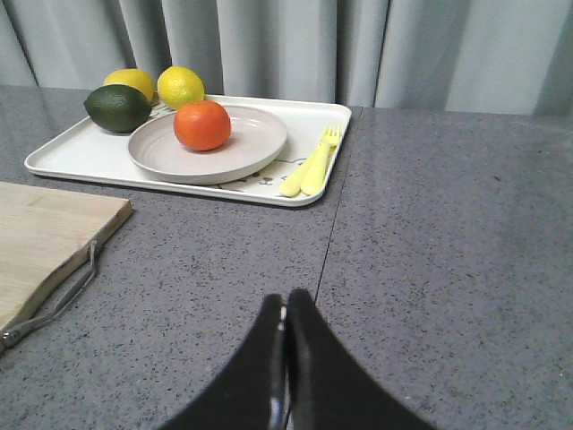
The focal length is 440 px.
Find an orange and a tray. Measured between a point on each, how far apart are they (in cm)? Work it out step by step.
Orange: pixel (201, 123), depth ≈ 53.2 cm
Tray: pixel (90, 154), depth ≈ 57.7 cm
Difference in the image plane ≈ 15.6 cm
Depth difference = 57.7 - 53.2 = 4.5 cm
Distance = √(difference in the image plane² + depth difference²) = √(15.6² + 4.5²) = 16.2 cm
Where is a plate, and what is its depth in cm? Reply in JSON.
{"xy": [257, 139], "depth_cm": 58.6}
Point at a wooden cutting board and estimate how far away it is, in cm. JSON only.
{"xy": [48, 226], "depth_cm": 42.5}
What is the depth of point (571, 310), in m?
0.338
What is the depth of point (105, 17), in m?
0.717
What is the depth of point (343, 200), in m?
0.472
